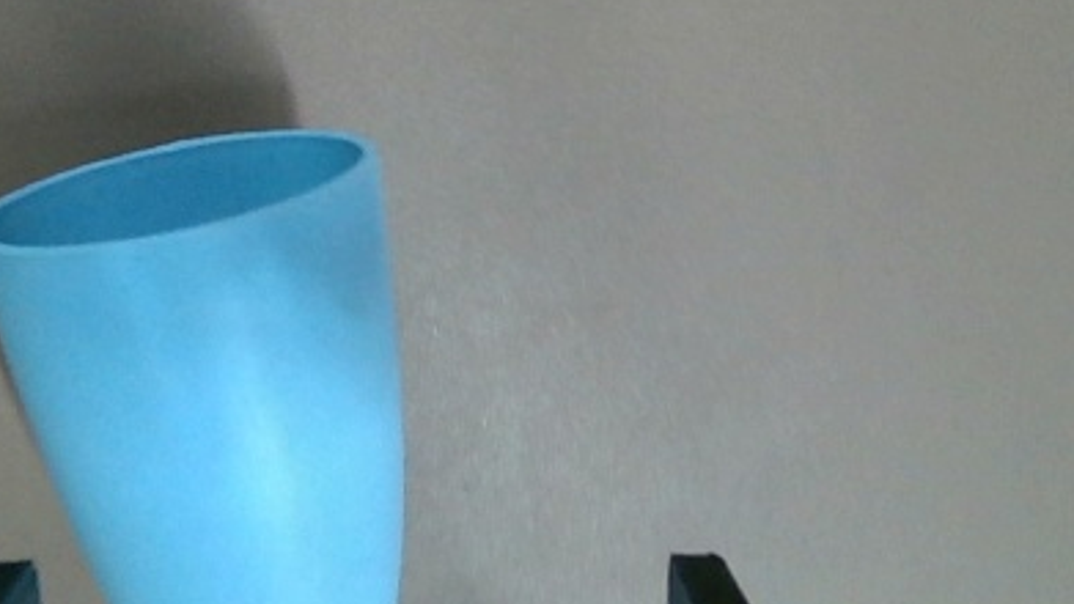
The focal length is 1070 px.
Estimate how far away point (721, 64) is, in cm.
27.1
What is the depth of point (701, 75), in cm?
27.0
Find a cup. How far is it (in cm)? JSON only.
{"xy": [190, 306], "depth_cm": 16.8}
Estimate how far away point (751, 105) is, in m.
0.275
